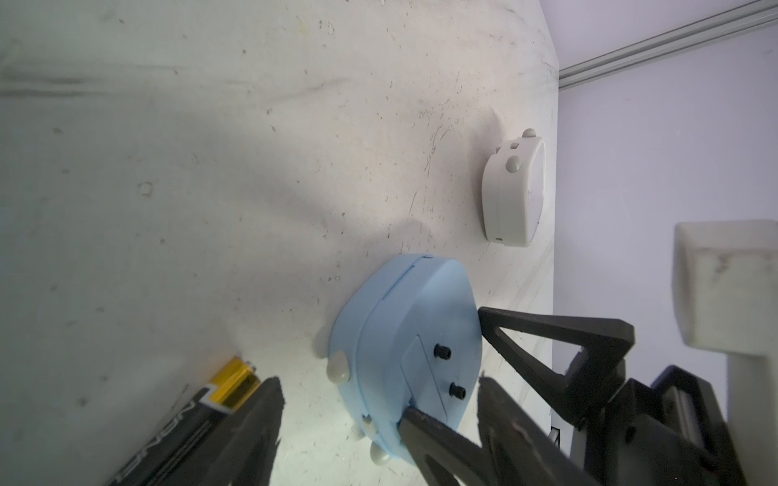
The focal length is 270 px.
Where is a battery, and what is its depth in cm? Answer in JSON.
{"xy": [233, 383], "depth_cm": 9.5}
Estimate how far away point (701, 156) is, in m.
0.49
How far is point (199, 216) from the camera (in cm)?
9.7
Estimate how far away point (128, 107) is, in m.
0.08
